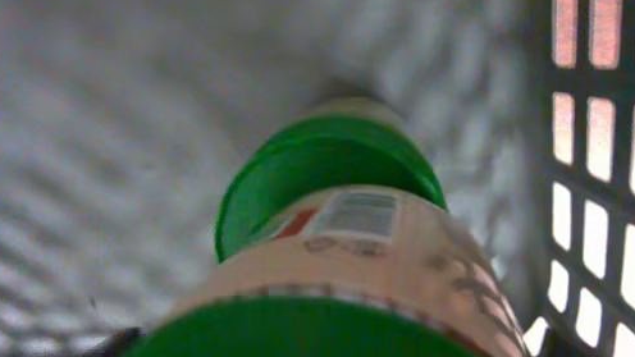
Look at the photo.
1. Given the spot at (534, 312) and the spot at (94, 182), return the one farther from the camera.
The spot at (94, 182).
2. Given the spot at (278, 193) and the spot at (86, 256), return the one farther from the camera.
The spot at (86, 256).
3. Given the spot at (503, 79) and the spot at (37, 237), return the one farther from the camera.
The spot at (37, 237).
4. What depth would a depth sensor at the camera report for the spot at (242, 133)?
19.7 cm.
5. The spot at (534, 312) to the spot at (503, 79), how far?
10.9 cm.
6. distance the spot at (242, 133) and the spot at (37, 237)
13.1 cm.
